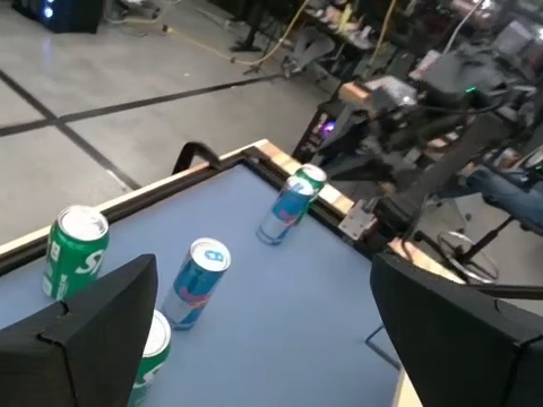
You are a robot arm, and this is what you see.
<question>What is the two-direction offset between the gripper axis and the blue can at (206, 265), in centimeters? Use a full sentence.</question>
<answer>To center the blue can at (206, 265) on the tool axis, the gripper moves 4 centimeters left and 16 centimeters down.</answer>
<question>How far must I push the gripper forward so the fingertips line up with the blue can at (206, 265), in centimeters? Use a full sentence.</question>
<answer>The approach depth from the fingertips to the blue can at (206, 265) is about 29 centimeters.</answer>
